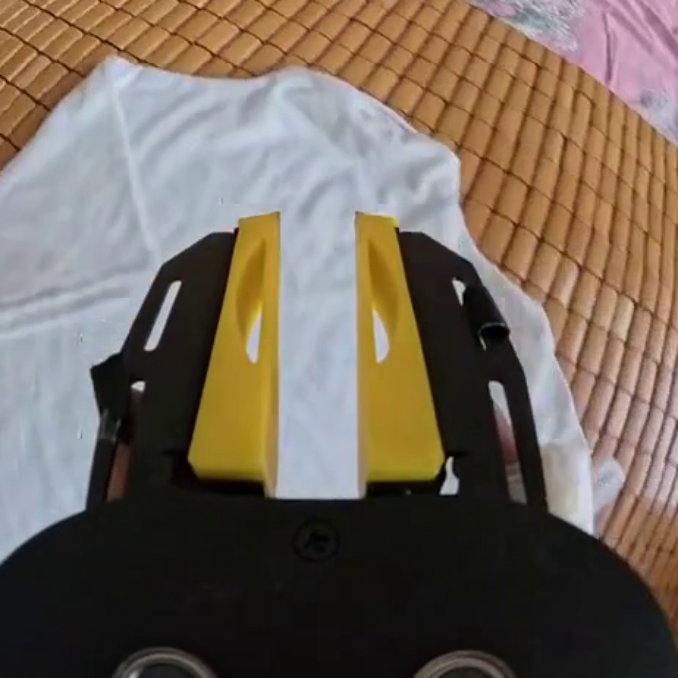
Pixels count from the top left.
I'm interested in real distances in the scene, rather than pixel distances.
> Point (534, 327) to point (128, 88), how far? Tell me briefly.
~37.1 cm
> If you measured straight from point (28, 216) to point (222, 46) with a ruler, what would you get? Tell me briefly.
About 21.9 cm, straight-line.
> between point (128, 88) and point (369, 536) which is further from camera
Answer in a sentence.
Point (128, 88) is further.
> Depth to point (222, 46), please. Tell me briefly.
28.4 cm, roughly.
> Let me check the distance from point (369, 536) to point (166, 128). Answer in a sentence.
It's about 31.0 cm.
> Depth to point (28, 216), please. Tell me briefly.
About 24.0 cm from the camera.
